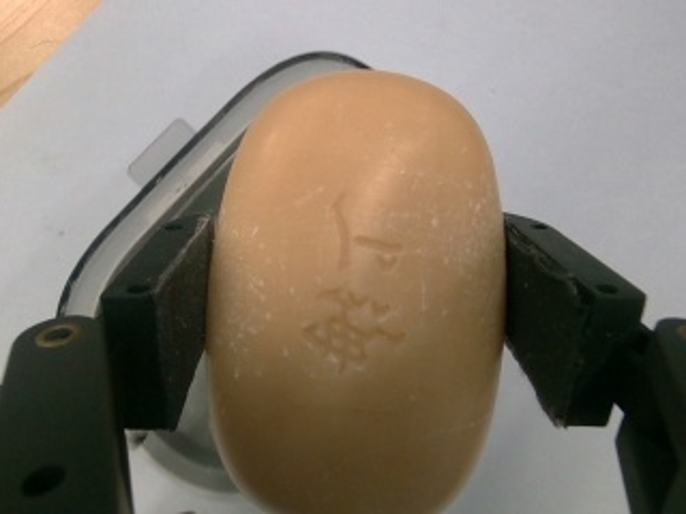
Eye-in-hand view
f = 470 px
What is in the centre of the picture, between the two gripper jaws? a bar of soap
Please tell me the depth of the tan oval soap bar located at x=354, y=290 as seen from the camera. 79 millimetres
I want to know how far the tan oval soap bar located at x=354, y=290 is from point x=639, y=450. 49 millimetres
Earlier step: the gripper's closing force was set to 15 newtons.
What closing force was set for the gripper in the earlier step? 15 newtons
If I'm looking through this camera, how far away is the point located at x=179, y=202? 143 millimetres
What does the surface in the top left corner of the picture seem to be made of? It seems to be made of light-coloured wood.
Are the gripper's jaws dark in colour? Yes, the gripper's jaws are dark.
